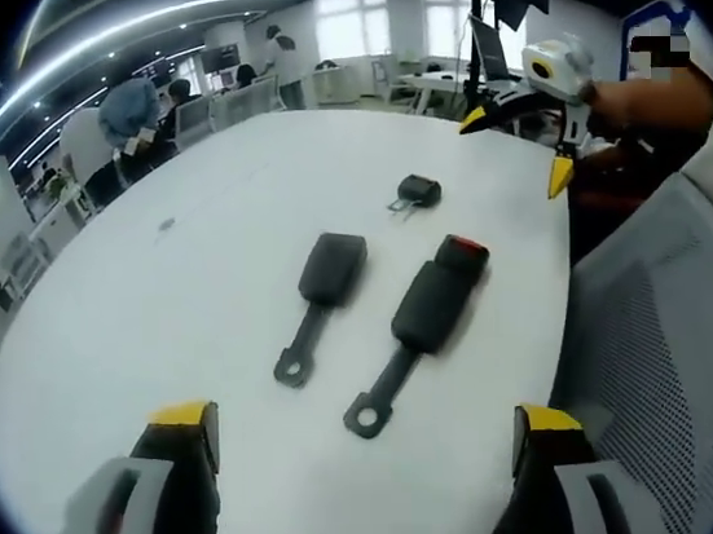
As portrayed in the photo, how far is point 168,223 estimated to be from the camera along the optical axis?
40.7 cm

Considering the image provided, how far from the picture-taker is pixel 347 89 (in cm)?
374.1

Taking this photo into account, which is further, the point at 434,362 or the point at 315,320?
the point at 315,320

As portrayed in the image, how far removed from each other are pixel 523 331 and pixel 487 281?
2.58 inches

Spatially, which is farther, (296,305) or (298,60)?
(298,60)

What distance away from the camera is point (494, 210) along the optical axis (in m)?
0.34

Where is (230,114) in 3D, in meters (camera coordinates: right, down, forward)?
(-0.639, -0.780, 1.135)

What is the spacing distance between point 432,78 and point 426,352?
2263 millimetres

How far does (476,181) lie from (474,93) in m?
0.65

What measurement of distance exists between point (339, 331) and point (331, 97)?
452.5cm

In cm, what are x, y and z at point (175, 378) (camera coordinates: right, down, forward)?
(-17.3, 10.4, 20.4)

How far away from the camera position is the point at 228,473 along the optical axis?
0.14 meters

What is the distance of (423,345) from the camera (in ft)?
0.66

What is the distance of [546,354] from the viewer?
18.9 centimetres

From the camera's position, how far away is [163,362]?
216 millimetres

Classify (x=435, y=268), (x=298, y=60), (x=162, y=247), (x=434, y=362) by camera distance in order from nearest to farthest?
1. (x=434, y=362)
2. (x=435, y=268)
3. (x=162, y=247)
4. (x=298, y=60)

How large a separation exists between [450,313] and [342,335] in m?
0.09

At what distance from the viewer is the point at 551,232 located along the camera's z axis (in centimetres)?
29.9

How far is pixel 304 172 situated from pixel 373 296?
0.989ft

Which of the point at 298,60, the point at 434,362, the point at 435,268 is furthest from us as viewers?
the point at 298,60

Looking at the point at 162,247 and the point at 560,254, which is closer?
the point at 560,254

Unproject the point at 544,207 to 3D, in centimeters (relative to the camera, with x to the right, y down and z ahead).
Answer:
(28.2, -9.2, 33.8)

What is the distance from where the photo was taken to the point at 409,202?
360 mm
